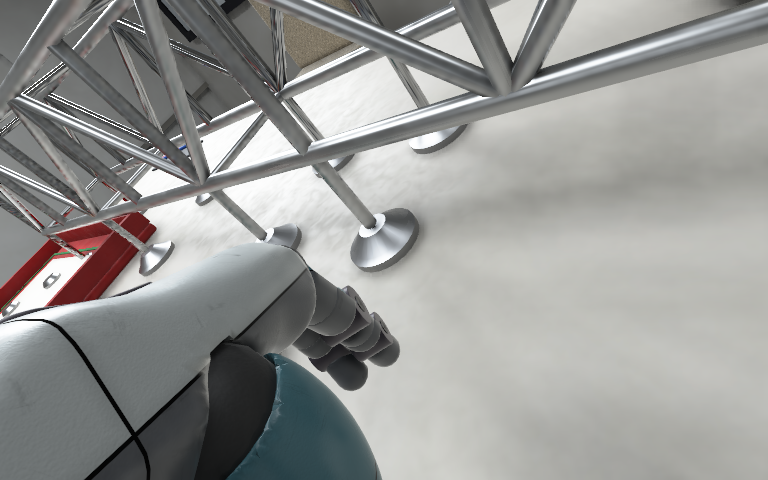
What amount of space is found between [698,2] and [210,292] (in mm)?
614

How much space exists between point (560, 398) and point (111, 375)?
0.944 ft

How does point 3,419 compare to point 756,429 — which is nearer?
point 3,419

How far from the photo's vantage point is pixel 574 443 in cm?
27.3

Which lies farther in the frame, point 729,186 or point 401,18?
point 401,18

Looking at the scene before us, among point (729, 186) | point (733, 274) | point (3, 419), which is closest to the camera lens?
point (3, 419)

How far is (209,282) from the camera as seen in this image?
0.345 ft

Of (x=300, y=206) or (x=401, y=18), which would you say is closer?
(x=300, y=206)

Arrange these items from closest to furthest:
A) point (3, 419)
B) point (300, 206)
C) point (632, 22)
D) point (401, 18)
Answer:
point (3, 419) → point (632, 22) → point (300, 206) → point (401, 18)

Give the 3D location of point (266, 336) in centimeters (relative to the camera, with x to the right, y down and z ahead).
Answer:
(-3.0, 2.5, 11.3)

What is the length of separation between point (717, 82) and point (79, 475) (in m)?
0.512

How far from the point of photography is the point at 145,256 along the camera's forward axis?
0.914 metres

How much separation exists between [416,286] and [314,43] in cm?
215.6

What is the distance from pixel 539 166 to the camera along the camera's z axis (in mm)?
459

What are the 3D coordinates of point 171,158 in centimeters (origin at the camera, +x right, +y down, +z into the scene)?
(-26.4, -10.1, 55.0)

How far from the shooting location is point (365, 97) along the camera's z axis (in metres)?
0.889

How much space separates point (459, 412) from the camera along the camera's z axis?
0.329 m

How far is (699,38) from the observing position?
0.227 meters

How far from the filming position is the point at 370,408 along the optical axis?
14.82 inches

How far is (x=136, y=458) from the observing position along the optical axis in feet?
0.219

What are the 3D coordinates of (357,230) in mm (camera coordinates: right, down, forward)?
(-34, -12, 576)

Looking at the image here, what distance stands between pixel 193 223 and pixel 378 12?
2205 mm

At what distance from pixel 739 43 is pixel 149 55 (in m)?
0.798
